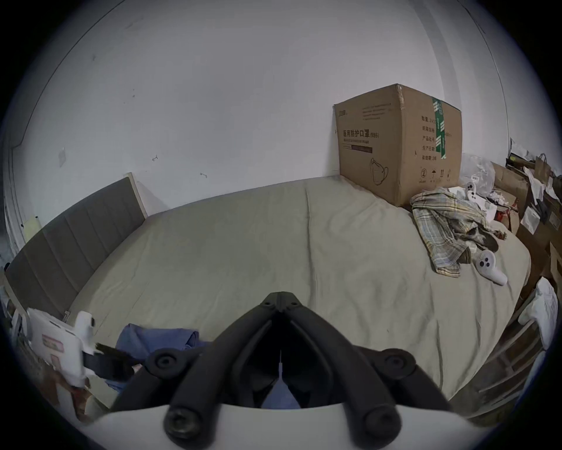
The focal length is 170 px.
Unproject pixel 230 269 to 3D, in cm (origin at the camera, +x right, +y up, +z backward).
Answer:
(-13.1, -11.4, -41.0)

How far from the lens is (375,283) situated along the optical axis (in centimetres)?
30.0

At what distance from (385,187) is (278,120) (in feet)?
2.398

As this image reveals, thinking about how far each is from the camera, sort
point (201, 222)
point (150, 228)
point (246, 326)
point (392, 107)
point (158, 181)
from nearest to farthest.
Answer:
1. point (246, 326)
2. point (392, 107)
3. point (201, 222)
4. point (150, 228)
5. point (158, 181)

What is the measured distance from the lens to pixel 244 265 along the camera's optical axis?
417mm

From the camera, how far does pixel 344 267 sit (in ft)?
1.175

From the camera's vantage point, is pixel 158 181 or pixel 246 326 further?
pixel 158 181

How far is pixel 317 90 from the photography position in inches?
32.34

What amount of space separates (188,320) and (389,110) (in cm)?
90.8

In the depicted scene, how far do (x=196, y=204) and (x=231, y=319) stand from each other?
89.0 centimetres

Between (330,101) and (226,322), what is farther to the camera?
(330,101)

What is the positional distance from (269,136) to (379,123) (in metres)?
0.647

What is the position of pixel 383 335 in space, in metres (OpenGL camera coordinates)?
(0.170, -0.182, -0.200)

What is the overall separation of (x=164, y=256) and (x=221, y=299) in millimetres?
339

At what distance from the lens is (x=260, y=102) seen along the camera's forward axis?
32.69 inches

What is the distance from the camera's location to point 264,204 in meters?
0.771

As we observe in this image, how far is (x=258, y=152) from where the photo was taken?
0.980 m

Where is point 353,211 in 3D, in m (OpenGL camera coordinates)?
(0.272, 0.052, -0.583)

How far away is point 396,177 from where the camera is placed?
1.790 feet

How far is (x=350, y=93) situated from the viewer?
829 millimetres

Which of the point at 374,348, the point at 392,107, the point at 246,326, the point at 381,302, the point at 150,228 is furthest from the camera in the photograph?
the point at 150,228

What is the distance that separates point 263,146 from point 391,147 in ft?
2.394

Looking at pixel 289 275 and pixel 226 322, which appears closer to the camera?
pixel 226 322
